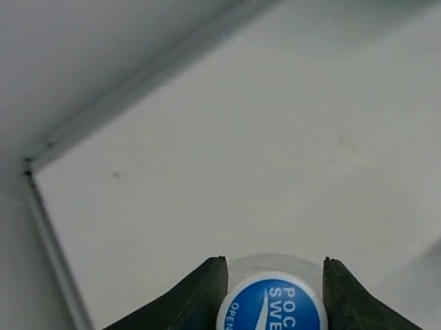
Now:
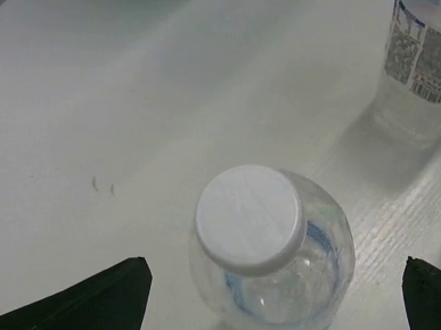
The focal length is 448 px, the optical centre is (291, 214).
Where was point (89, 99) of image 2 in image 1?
[344, 76]
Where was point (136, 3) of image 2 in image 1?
[388, 9]
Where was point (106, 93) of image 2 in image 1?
[358, 73]
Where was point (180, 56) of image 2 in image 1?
[419, 53]
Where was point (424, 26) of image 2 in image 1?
out of view
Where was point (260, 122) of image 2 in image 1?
out of view
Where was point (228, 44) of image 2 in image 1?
out of view
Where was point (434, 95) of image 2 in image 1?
out of view
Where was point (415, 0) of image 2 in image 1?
out of view
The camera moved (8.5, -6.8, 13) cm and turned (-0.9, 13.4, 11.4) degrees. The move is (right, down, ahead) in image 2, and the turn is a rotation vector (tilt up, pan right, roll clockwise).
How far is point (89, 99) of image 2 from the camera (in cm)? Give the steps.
Same point in image 1: (344, 76)
Lens distortion: small
With the camera's turn undone = (344, 76) rotated by (0.9, -13.4, -11.4) degrees = (210, 70)
Parallax in x = 210 - 89 = 121 px
Pixels from centre = 210 - 291 = -81 px
Depth = (focal length * move right - pixels from centre * move ahead) / parallax = (448 * 8.5 - (-81) * 13) / 121 = (3808 - (-1053)) / 121 = 4861 / 121 = 40.2 cm
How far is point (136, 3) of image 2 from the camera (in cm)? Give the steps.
Same point in image 1: (388, 9)
Lens distortion: small
With the camera's turn undone = (388, 9) rotated by (0.9, -13.4, -11.4) degrees = (240, -2)
Parallax in x = 240 - 136 = 104 px
Pixels from centre = 240 - 291 = -51 px
Depth = (focal length * move right - pixels from centre * move ahead) / parallax = (448 * 8.5 - (-51) * 13) / 104 = (3808 - (-663)) / 104 = 4471 / 104 = 43.0 cm
